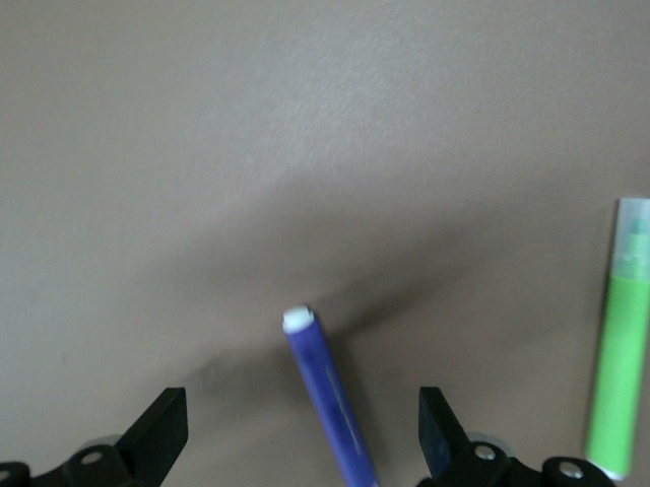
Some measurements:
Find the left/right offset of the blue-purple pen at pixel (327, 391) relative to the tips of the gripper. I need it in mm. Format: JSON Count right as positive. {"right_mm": 10}
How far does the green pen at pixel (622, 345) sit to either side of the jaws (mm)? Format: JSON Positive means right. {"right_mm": 141}
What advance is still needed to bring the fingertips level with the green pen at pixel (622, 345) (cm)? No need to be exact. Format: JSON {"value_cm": 1}
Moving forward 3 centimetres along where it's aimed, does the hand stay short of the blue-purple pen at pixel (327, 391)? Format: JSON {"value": false}
